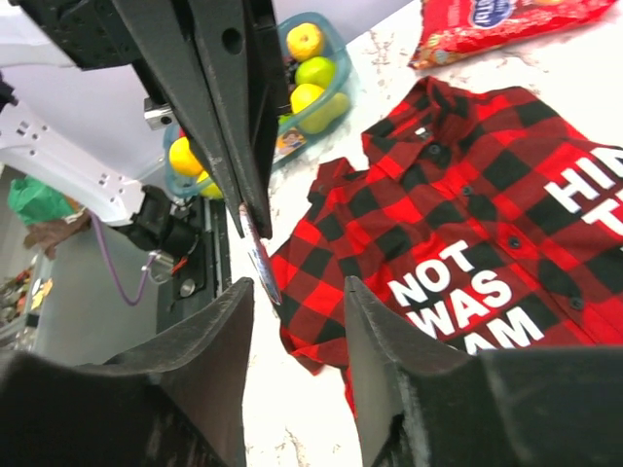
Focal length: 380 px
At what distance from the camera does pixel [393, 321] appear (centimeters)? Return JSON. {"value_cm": 9.7}
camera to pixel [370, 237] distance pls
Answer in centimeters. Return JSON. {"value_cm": 46.8}
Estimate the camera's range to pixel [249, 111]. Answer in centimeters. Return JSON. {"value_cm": 17.6}
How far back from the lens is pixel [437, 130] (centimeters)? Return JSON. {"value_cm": 47.0}
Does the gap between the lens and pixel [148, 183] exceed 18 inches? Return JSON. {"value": true}
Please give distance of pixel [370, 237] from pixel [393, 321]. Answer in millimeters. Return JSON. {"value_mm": 374}
